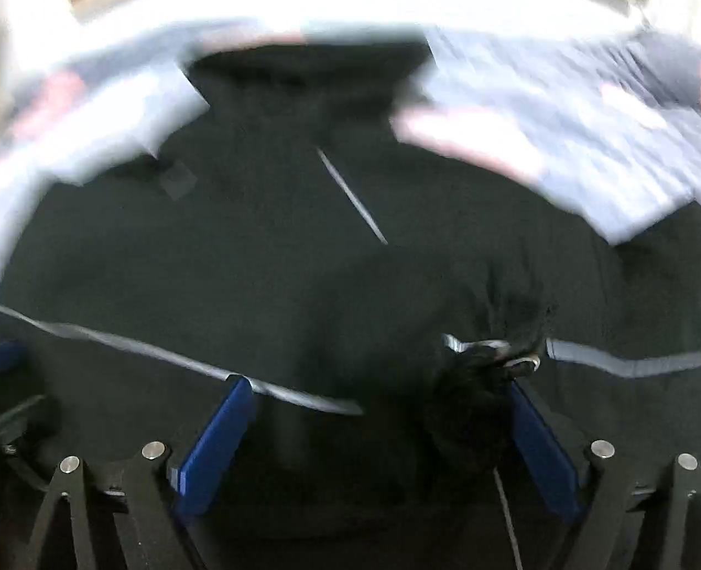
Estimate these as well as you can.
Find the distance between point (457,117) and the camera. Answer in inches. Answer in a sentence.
Measured from the camera, point (457,117) is 11.8in away.
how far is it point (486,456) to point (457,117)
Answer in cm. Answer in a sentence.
Measured point to point, point (486,456) and point (457,117) are 30.8cm apart.
